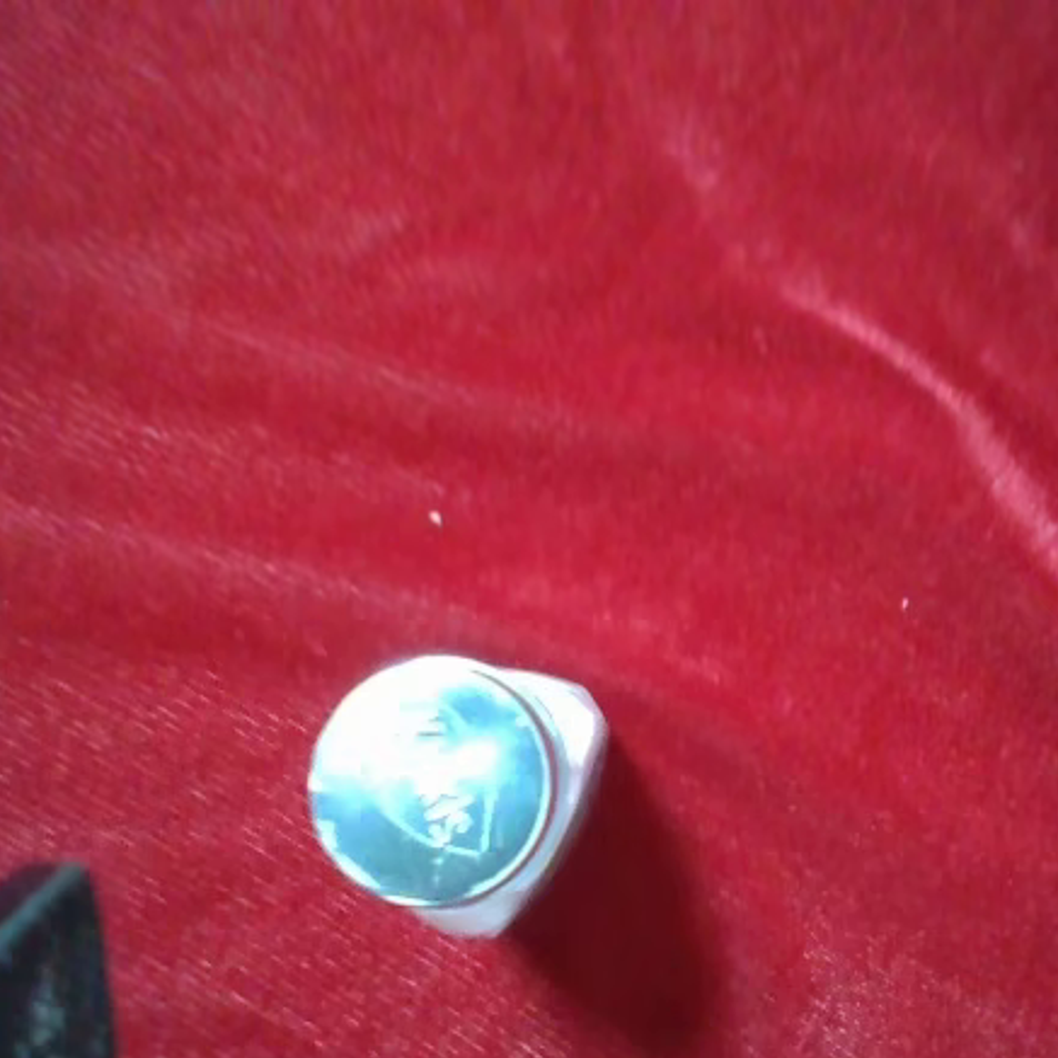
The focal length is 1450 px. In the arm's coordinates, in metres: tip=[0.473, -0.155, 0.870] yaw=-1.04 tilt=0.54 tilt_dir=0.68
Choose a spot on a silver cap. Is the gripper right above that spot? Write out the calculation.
Silver cap: pixel (434, 768)
Where the gripper would land: (681, 874)
Gap right in the image ≈ -0.029 m
Gap up in the image ≈ 0.017 m
Image right, in the arm's axes = (cos(yaw), sin(yaw)) = (cos(-1.04), sin(-1.04)) = (0.506, -0.862)
Image up, in the arm's axes = (-sin(yaw), cos(yaw)) = (0.862, 0.506)
Move = gap right × image right + gap up × image up = -0.029 × (0.506, -0.862) + 0.017 × (0.862, 0.506) = (0.000, 0.034) m
New position = tip + move = (0.473, -0.155) + (0.000, 0.034) = (0.473, -0.121) m
Distance to move = √(0.000² + 0.034²) = 0.034 m
Lined up (within 0.02 m)? 0.034 ≥ 0.02, so no
